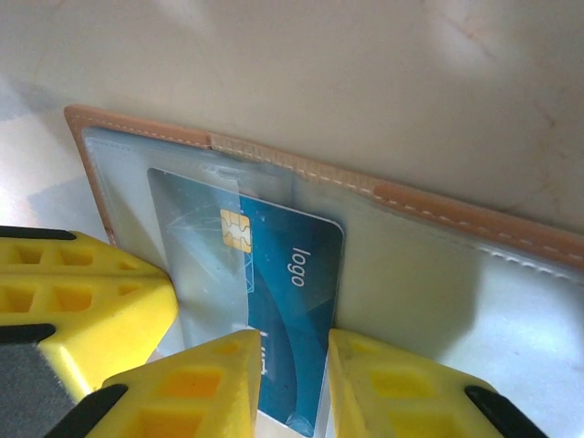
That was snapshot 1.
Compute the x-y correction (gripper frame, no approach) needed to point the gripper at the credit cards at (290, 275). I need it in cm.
0.1 centimeters to the left and 2.1 centimeters up
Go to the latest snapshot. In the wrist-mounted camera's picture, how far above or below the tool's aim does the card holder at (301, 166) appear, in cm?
4.8 centimeters up
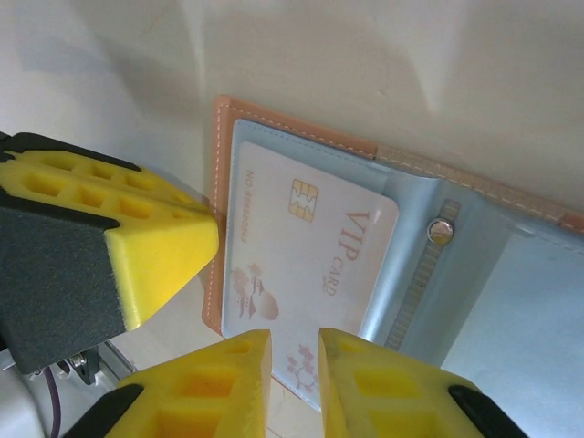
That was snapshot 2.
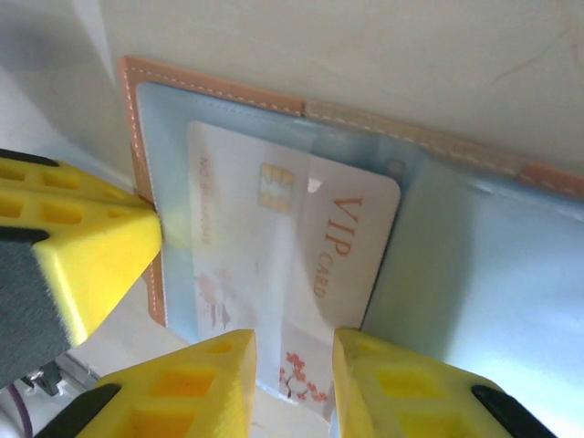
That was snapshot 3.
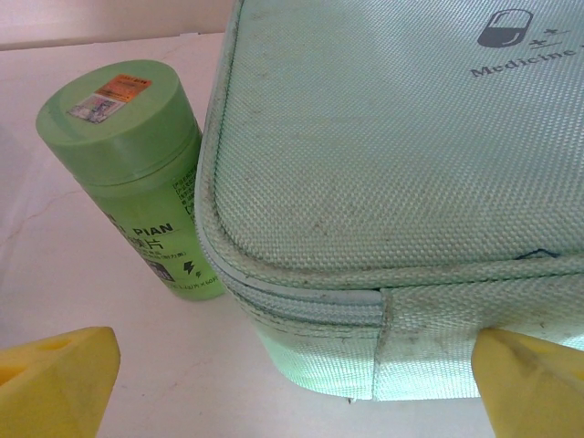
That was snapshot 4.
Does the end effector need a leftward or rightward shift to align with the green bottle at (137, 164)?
left
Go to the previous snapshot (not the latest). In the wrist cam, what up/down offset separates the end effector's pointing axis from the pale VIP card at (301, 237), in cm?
2.8 centimeters up
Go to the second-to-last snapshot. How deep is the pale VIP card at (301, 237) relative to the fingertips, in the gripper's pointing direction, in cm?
around 0.9 centimeters
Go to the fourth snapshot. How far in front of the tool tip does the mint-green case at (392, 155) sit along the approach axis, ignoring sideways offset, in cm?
around 3.3 centimeters
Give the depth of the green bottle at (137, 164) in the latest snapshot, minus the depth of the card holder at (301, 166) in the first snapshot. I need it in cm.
4.3 centimeters
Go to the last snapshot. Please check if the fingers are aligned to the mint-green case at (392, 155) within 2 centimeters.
no
